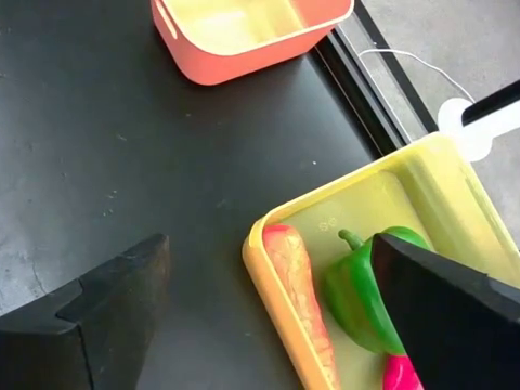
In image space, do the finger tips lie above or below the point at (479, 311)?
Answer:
above
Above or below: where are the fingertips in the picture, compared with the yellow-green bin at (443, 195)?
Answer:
below
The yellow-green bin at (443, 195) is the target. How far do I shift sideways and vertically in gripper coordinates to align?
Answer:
6.1 in right, 2.0 in down
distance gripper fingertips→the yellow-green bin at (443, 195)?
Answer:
roughly 9.6 in
